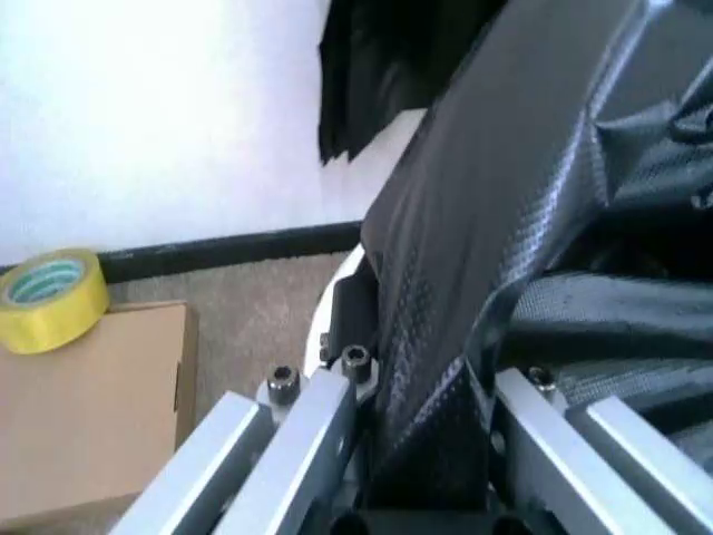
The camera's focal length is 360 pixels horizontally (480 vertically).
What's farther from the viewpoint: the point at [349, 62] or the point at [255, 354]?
The point at [255, 354].
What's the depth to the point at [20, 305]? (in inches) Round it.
17 inches.
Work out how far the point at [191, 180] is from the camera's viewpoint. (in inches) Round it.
18 inches.
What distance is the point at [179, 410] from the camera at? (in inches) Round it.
18 inches.
